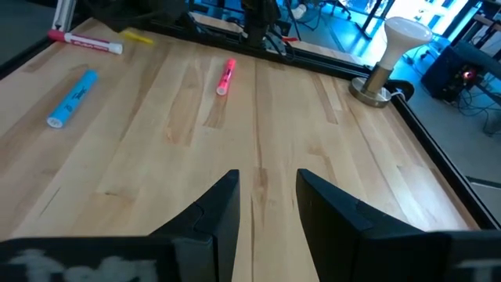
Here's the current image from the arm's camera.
<question>Exercise: find the lateral displacement from the fingertips to the blue marker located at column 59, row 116. Report lengths in mm. No need to be exact.</question>
<answer>left 245</answer>
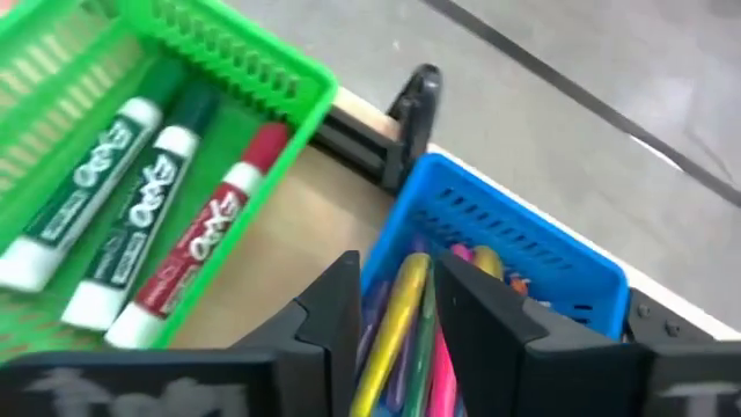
<question>Exercise: find the lateral displacement from the fingertips to the red-and-white marker located at column 134, row 330. Report lengths in mm. No need to be exact.</question>
<answer>left 104</answer>
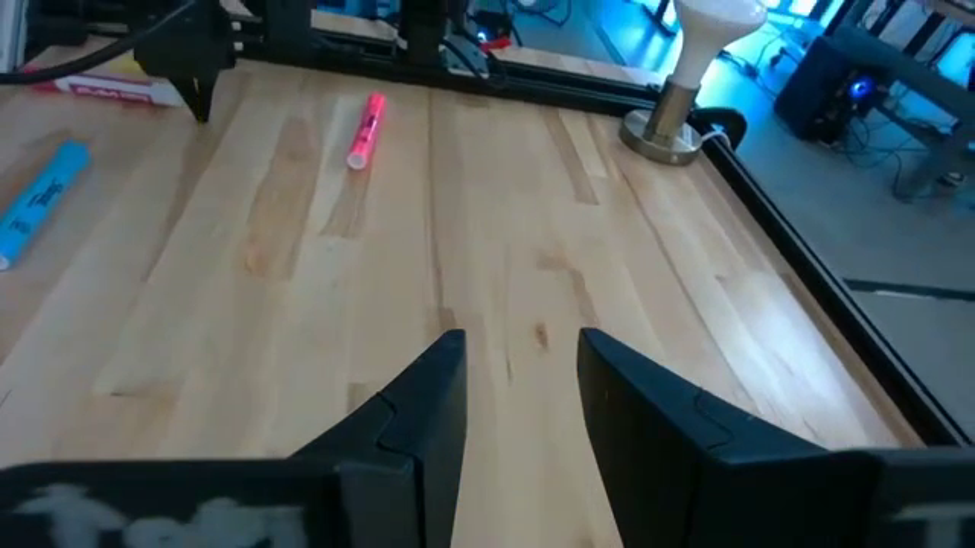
<question>Exercise: find the lateral displacement from the fingertips to the blue marker. Report lengths in mm. No need to be exact.</question>
<answer>left 300</answer>
